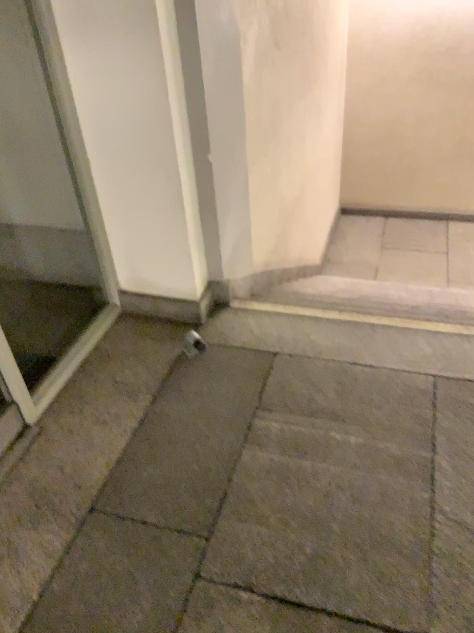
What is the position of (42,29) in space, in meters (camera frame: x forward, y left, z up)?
(1.63, 0.60, 0.86)

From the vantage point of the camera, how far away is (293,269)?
383cm

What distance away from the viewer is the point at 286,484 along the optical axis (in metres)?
1.53

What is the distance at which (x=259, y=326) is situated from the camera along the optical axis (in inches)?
84.7

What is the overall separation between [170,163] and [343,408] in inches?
39.7

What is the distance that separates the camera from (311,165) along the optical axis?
424 cm

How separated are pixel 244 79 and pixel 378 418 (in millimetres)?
1532

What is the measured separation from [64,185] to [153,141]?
1.88 feet

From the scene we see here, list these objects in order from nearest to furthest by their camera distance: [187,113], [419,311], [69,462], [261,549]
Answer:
1. [261,549]
2. [69,462]
3. [187,113]
4. [419,311]

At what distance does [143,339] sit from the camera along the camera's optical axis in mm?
2154

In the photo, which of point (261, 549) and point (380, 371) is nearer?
point (261, 549)

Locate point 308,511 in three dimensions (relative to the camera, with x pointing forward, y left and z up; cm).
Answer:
(146, -20, -56)

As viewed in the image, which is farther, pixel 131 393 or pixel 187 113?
pixel 131 393

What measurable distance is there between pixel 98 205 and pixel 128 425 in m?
0.83

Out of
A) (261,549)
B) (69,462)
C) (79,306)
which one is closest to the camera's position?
(261,549)

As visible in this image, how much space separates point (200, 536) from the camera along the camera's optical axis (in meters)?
1.42

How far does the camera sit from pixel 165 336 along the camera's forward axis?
7.09 ft

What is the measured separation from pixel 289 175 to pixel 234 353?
1.83 metres

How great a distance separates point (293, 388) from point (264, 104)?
5.53 ft

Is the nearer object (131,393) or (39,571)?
(39,571)

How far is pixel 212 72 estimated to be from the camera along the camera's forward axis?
1.87m

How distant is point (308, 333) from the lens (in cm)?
208

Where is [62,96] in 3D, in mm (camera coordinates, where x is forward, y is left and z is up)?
(1771, 583, 713)
